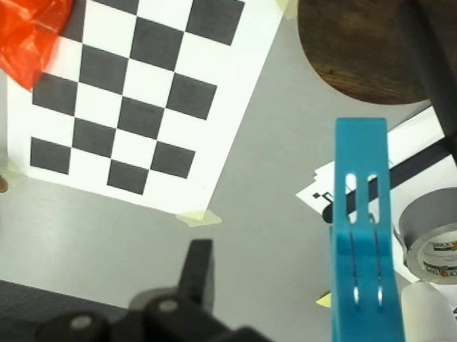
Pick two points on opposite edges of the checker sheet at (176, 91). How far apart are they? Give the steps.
Actual size ≈ 17.4 cm
Edge pixels: (57, 45), (243, 117)
Size in the image = √((243 - 57)² + (117 - 45)²) = 199 px
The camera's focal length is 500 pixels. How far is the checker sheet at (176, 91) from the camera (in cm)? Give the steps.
Distance from the camera = focal length · actual size / size in the image = 500 · 17.4 / 199 = 43.7 cm
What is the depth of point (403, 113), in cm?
45.4
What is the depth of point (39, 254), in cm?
63.8
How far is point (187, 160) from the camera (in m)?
0.510
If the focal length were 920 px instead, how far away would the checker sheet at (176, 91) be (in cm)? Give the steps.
Distance from the camera = focal length · actual size / size in the image = 920 · 17.4 / 199 = 80.4 cm
